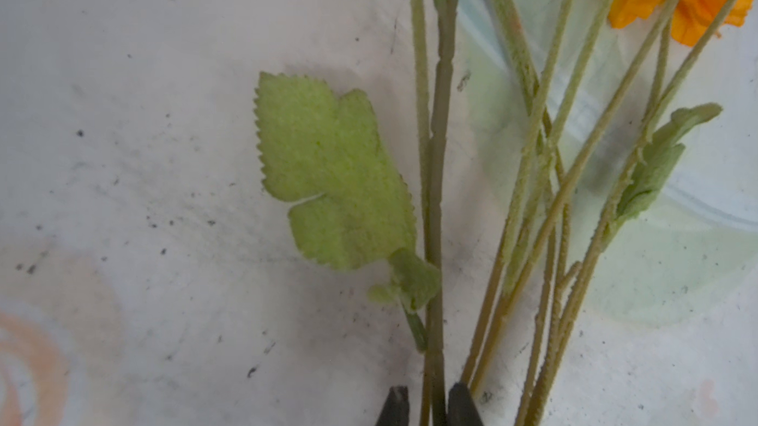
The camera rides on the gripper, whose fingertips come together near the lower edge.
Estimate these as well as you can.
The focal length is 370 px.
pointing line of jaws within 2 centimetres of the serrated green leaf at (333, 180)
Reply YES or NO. NO
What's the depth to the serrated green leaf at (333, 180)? 10.3 centimetres
